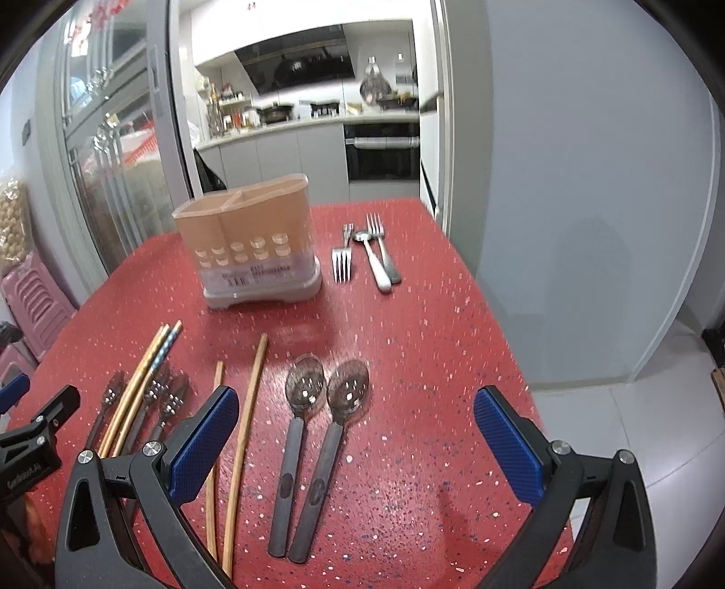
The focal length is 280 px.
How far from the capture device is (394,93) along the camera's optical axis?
1778mm

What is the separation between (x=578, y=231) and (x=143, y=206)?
1.219 meters

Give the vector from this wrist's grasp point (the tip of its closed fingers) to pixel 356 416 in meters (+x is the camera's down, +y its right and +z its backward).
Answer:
(0.047, 0.000, -0.077)

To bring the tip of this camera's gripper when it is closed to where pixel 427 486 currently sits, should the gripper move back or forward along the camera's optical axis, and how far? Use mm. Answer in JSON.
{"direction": "forward", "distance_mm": 27}

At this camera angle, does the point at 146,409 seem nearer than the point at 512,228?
Yes

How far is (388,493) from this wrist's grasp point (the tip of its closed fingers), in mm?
92

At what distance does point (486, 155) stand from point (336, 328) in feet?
1.278

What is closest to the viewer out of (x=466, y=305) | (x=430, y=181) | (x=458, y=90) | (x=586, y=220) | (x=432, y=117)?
(x=466, y=305)

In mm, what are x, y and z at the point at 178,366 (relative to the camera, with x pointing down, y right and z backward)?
(62, -193, -256)

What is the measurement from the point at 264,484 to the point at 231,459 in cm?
3.6

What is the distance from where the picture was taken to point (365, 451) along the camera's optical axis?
0.183m

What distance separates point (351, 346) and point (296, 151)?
198.1 centimetres

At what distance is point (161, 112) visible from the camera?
43.5 centimetres

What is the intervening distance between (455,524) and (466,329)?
18.7 centimetres

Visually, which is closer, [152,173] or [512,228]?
[512,228]

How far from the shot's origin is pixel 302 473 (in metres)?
0.171

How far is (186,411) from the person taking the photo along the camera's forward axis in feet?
0.696

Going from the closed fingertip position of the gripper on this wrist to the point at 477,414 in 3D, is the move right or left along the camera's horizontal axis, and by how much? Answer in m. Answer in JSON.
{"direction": "right", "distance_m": 0.050}

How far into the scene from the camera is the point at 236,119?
6.369 ft

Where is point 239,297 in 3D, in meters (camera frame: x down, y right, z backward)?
(-0.014, -0.141, -0.319)

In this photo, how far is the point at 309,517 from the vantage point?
14.1 centimetres

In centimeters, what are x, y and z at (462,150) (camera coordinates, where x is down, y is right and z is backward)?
(-27.2, 18.3, -39.5)

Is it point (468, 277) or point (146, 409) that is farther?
point (468, 277)

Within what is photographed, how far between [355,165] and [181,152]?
148.1 cm

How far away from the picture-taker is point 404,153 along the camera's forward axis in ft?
5.545

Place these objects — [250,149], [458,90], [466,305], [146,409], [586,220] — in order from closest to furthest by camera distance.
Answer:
[146,409] < [466,305] < [458,90] < [586,220] < [250,149]

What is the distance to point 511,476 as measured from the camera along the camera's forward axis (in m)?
0.068
